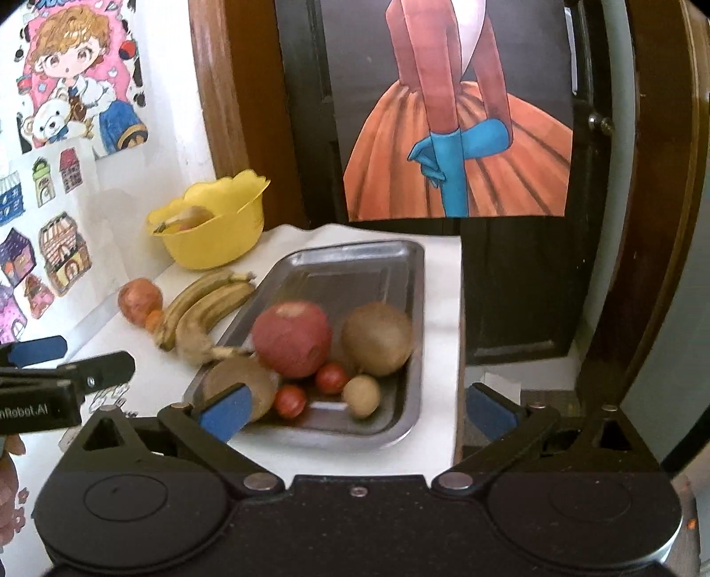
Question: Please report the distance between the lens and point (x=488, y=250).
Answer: 84 cm

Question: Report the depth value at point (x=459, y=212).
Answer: 78 cm

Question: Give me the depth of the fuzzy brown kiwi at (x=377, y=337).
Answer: 25 cm

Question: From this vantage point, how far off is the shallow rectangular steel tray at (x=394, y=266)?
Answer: 41 cm

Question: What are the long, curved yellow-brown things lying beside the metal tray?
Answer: Bananas

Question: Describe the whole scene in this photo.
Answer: A black robot gripper is in front of a white-covered table holding a metal tray, with round red and brown items on it and more produce beside it. A yellow bowl sits toward the back of the table. Colorful drawings hang on the wall at left, and a large picture of a figure in an orange skirt and blue gloves hangs on a dark door.

